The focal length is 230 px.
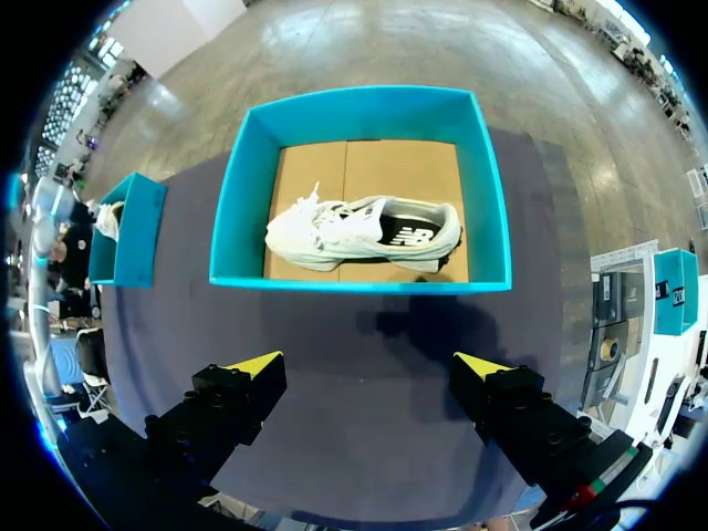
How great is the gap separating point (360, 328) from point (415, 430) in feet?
0.715

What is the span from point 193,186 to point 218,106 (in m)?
2.054

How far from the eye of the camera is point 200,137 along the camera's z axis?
147.1cm

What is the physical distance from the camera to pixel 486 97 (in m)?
1.212

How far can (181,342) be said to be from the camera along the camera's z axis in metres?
0.404

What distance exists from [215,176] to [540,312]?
2.496 ft

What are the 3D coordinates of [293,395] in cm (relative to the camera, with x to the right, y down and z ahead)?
(-13.9, 22.6, 36.7)

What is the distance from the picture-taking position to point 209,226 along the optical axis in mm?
424

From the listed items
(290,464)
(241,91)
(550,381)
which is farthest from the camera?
(241,91)

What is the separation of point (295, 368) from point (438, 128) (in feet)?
1.636

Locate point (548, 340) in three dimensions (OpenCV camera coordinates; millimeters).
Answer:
(338, 129, 332)

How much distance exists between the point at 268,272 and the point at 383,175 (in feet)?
0.886

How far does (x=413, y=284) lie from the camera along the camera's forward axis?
9.11 inches

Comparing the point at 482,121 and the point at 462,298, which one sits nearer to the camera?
the point at 482,121

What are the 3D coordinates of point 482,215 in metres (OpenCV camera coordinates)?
(0.156, -0.078, 0.287)

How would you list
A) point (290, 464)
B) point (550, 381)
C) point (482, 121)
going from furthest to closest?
point (290, 464), point (550, 381), point (482, 121)

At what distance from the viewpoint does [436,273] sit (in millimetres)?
363

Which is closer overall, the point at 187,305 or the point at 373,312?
the point at 373,312

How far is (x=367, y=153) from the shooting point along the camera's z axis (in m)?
0.396

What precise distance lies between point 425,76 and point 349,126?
161.2 centimetres

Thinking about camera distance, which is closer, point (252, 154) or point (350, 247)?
point (350, 247)

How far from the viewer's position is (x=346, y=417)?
1.163ft

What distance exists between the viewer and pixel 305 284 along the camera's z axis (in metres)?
0.241
